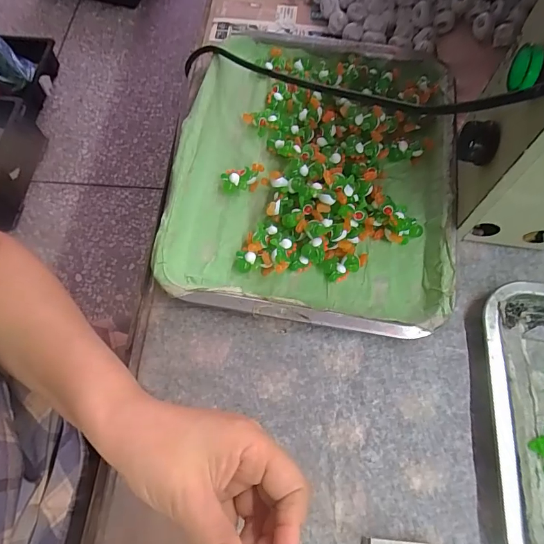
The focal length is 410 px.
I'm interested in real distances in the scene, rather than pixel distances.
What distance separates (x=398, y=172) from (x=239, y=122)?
162 mm

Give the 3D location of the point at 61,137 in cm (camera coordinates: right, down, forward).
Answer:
(-70.4, -44.9, 137.1)

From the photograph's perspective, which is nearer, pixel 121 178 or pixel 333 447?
pixel 333 447

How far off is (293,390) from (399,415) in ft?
0.264

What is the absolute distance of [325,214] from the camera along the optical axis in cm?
33.7

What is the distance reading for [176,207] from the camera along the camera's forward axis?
0.347m

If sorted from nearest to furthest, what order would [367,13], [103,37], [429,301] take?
[429,301] → [367,13] → [103,37]

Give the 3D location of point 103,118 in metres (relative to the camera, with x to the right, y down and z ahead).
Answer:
(-0.573, -0.523, 1.395)

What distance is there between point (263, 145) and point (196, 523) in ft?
1.030

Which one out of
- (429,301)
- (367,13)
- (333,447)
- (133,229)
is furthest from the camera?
(133,229)

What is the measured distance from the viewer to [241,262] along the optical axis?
13.40 inches

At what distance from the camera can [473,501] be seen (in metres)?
0.284

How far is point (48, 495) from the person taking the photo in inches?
12.47

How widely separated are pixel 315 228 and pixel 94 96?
4.624 ft

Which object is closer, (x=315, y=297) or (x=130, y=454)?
(x=130, y=454)

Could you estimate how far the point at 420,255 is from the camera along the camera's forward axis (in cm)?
35.3

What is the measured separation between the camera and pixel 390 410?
30.7cm

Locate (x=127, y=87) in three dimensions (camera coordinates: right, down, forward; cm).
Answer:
(-50.2, -64.0, 142.1)

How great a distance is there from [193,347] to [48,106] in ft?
4.759

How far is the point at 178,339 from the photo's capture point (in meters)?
0.326

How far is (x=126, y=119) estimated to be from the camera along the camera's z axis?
4.624 feet

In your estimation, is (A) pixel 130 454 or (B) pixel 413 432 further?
(B) pixel 413 432

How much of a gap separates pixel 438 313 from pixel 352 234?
0.093 m
